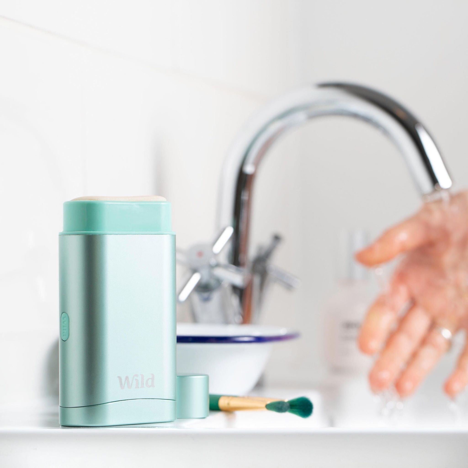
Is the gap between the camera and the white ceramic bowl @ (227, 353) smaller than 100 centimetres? yes
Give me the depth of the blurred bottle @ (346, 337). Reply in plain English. It's about 89 centimetres away.
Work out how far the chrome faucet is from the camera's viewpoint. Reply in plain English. Roughly 81 centimetres.
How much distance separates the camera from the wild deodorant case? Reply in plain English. Approximately 54 centimetres.
